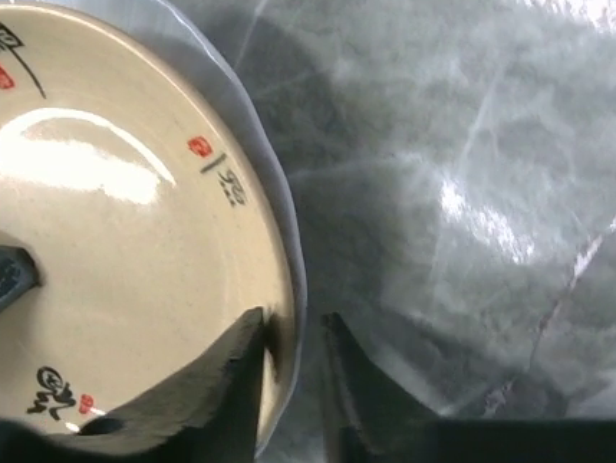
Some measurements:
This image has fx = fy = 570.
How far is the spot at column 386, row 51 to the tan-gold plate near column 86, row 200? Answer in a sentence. It comes to 10.1 centimeters.
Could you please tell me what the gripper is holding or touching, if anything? The gripper's fingers are on either side of the cream dish's rim, though it isn't clear whether they are gripping it.
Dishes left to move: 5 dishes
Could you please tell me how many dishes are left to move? 5 dishes
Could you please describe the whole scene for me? A cream-coloured round dish with dark brush-style markings and small red marks sits on the left, with a pale greyish rim showing around its edge. A dark object is partly visible on the dish at the left edge of the photo. The surface around it is grey with a marbled pattern, and dark gripper fingers reach in from the bottom.
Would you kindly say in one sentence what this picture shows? It shows a close view from above of a cream dish with black and red markings on a grey marbled surface, with dark gripper fingers near its rim.
